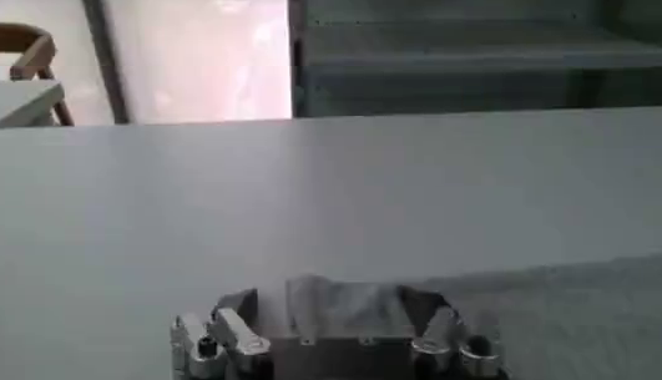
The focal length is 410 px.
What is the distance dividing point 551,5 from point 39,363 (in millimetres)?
1499

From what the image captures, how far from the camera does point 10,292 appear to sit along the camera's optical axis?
0.739 ft

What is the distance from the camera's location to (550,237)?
278 millimetres

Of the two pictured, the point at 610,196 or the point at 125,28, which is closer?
the point at 610,196

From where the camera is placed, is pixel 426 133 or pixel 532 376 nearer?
pixel 532 376

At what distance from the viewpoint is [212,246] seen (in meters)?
0.266

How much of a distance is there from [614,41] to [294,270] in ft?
4.022

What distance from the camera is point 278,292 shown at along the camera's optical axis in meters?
0.230

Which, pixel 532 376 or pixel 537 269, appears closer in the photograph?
pixel 532 376

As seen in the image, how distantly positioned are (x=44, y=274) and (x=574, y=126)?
49.1 centimetres

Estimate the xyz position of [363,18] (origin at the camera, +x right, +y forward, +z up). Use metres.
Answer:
(0.094, 1.251, 0.515)

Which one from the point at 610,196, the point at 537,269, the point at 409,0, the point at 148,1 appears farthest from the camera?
the point at 148,1

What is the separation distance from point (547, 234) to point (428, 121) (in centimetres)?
20.8

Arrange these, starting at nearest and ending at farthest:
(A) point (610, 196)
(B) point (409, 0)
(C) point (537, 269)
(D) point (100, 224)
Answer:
(C) point (537, 269)
(D) point (100, 224)
(A) point (610, 196)
(B) point (409, 0)

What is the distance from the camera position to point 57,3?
137.1cm

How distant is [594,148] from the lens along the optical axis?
0.397 metres

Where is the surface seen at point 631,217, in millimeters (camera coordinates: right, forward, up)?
(210, 299, -19)

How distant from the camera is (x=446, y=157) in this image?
0.380 metres

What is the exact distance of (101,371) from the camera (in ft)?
0.601

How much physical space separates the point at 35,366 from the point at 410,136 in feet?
1.150

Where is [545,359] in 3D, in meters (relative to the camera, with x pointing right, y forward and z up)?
(0.100, 0.195, -0.079)

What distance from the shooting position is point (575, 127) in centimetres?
44.2

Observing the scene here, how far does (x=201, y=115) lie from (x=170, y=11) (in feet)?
1.225
